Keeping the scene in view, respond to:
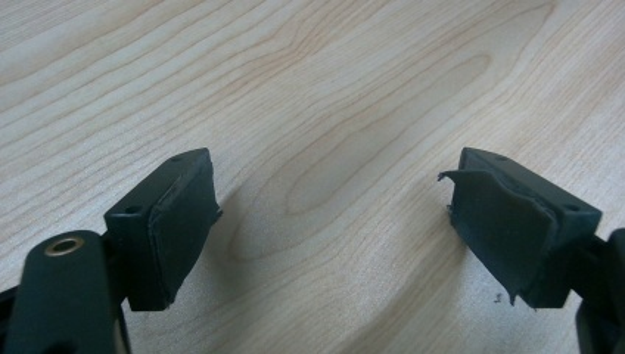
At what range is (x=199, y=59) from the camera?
0.13m

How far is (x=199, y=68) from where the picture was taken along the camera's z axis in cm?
12.7

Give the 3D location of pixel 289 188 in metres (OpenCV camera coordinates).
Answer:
(-0.008, 0.004, 0.108)

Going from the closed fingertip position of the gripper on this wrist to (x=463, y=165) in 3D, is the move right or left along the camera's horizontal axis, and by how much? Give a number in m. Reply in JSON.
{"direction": "right", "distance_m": 0.038}

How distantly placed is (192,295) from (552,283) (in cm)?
9.1

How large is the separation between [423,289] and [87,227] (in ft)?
0.35

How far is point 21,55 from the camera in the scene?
0.13m

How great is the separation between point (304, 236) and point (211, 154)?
44mm

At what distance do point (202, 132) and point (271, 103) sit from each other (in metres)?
0.03

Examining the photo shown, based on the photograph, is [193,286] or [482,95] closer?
[193,286]

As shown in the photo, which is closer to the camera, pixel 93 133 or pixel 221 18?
pixel 93 133

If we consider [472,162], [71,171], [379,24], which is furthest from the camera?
[379,24]

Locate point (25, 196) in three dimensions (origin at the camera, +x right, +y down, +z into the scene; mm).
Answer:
(-96, 7, 106)

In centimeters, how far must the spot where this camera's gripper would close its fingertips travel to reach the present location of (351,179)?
1.0

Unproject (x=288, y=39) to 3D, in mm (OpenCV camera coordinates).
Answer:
(-10, -58, 134)

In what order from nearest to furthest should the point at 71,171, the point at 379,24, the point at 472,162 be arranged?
1. the point at 472,162
2. the point at 71,171
3. the point at 379,24

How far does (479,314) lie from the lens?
9.2 cm

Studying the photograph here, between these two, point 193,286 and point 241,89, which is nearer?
point 193,286

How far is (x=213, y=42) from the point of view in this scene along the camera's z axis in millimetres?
133

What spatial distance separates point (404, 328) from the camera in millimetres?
91

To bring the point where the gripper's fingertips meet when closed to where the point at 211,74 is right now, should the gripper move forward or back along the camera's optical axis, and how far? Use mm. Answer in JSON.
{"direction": "forward", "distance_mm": 18}

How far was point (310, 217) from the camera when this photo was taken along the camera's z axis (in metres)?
0.10

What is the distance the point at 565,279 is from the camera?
66 mm

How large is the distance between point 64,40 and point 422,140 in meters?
0.15

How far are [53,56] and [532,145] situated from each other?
0.19 meters

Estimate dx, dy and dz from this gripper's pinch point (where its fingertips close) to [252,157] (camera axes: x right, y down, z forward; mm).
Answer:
(-26, -2, 4)

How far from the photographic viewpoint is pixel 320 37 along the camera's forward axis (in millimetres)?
134
